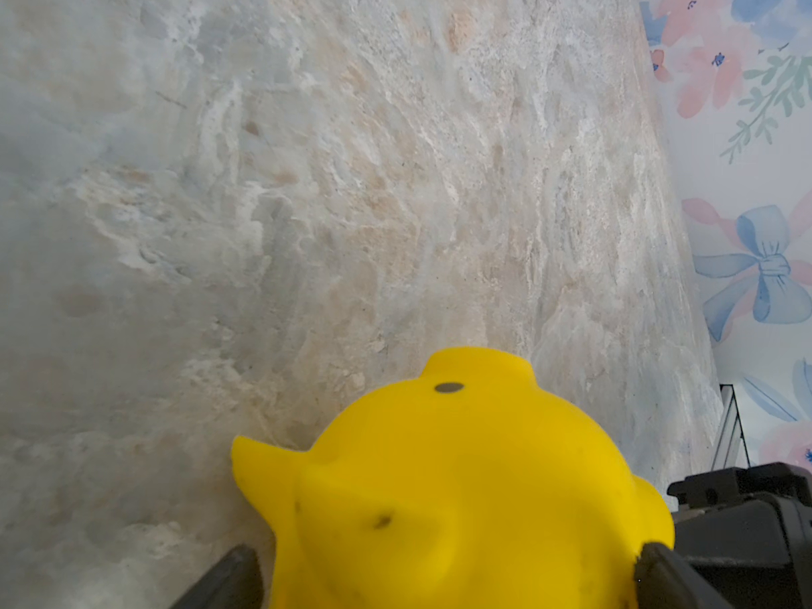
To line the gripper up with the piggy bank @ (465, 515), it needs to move 3 millimetres right.
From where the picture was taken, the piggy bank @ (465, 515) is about 90 millimetres away.
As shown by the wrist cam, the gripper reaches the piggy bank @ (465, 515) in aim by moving up.
